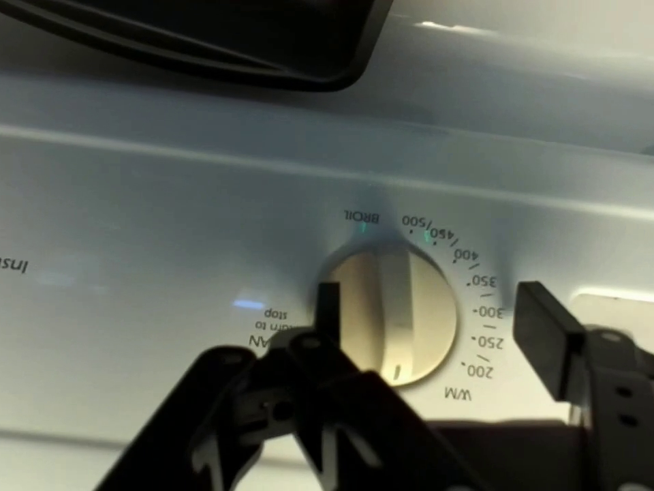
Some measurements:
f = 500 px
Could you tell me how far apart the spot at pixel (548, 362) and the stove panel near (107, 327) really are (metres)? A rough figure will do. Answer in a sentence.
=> The Euclidean distance from the spot at pixel (548, 362) to the stove panel near (107, 327) measures 0.14 m.
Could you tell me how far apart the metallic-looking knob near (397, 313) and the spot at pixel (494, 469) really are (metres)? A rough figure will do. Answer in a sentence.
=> The Euclidean distance from the metallic-looking knob near (397, 313) to the spot at pixel (494, 469) measures 0.09 m.
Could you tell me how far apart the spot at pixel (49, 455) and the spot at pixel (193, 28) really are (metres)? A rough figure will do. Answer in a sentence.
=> The Euclidean distance from the spot at pixel (49, 455) to the spot at pixel (193, 28) measures 0.18 m.
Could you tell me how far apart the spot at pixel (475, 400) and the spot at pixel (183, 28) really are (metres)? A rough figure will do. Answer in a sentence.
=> The Euclidean distance from the spot at pixel (475, 400) to the spot at pixel (183, 28) measures 0.20 m.
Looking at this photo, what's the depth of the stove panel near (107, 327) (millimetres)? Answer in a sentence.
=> The range from the camera to the stove panel near (107, 327) is 171 mm.
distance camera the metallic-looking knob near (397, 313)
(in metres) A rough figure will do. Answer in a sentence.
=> From the lens, the metallic-looking knob near (397, 313) is about 0.17 m away.
